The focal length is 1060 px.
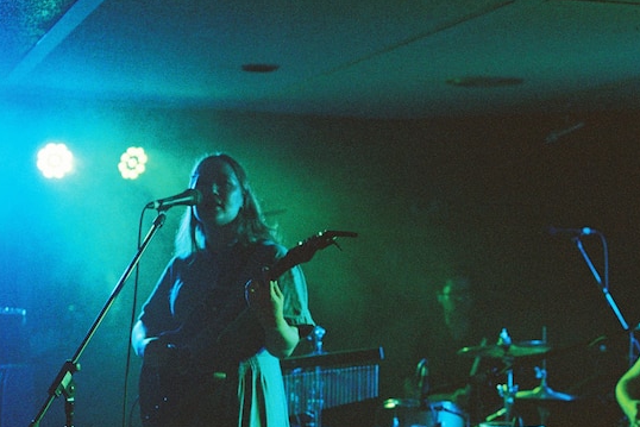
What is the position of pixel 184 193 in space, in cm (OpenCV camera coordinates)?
(-56, -8, 446)

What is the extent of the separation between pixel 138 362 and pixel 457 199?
270 cm

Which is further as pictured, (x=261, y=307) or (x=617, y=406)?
(x=617, y=406)

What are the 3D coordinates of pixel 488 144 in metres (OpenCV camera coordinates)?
(1.27, -0.52, 8.04)

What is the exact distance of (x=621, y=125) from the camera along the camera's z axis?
7.40 m

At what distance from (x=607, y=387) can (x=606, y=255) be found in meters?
0.99

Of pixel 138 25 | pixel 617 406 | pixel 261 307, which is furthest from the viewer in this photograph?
pixel 617 406

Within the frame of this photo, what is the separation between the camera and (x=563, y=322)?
25.6 feet

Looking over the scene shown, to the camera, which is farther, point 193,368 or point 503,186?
point 503,186

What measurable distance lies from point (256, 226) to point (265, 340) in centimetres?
60

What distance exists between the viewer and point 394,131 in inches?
321

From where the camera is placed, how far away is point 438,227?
8207 mm

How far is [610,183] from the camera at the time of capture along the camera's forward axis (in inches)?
296

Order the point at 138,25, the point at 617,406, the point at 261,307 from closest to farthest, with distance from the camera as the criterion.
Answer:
1. the point at 261,307
2. the point at 138,25
3. the point at 617,406

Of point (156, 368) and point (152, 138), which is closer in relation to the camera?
point (156, 368)

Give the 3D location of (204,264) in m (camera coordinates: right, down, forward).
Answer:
(-0.48, 0.21, 4.43)

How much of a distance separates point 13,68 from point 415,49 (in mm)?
2403

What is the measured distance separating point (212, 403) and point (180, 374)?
194mm

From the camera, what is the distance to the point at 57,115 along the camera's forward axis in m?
7.68

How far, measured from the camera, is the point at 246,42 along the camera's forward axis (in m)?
5.12

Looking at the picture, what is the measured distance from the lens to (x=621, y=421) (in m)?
6.47

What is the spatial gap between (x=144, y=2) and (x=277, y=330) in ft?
4.67

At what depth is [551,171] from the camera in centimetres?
782
